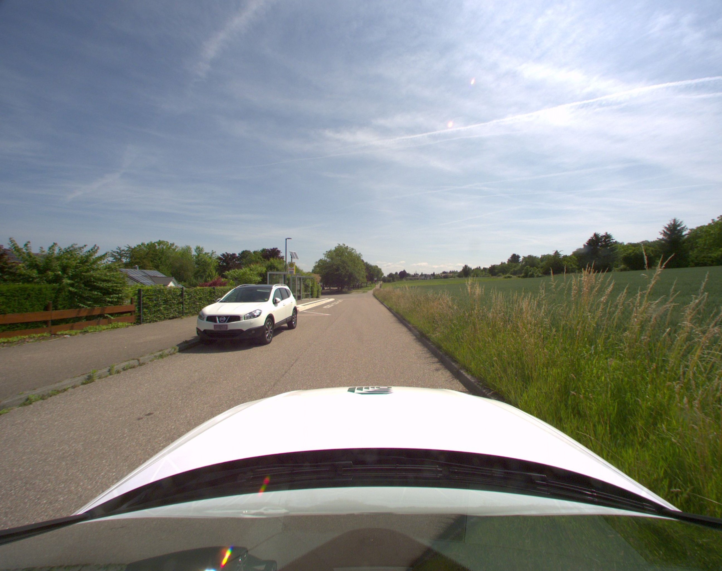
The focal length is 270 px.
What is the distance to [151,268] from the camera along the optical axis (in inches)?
2470

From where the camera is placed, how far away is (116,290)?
9.05 metres

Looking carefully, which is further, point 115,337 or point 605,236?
point 605,236

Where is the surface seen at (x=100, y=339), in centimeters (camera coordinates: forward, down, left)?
(700, 143, 690)

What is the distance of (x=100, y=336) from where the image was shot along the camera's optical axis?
7.49 m

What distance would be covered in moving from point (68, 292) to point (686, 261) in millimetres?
89338

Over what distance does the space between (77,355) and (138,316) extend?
16.9 feet

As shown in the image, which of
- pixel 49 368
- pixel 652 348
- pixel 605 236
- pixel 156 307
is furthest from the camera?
pixel 605 236

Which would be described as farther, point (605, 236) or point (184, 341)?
point (605, 236)

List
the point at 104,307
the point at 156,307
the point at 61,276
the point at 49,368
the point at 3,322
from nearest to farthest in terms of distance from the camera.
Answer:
the point at 49,368 < the point at 3,322 < the point at 61,276 < the point at 104,307 < the point at 156,307

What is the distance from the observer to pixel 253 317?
6.82 meters

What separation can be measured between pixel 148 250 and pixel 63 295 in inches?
2766

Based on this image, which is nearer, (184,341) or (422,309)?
(184,341)

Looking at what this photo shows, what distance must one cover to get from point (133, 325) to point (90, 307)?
169 cm

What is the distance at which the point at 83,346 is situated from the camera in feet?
20.6

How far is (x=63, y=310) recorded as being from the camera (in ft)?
24.6

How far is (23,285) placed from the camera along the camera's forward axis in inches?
268

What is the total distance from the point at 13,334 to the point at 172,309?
16.8ft

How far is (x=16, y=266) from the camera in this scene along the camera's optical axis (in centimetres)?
739

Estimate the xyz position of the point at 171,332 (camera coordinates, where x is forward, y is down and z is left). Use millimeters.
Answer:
(8360, 1494, 6020)

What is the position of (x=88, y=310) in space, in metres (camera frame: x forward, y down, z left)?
(8.00, 0.78, 8.24)

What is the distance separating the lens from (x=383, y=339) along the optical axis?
25.3 feet

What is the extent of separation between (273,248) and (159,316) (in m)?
70.6
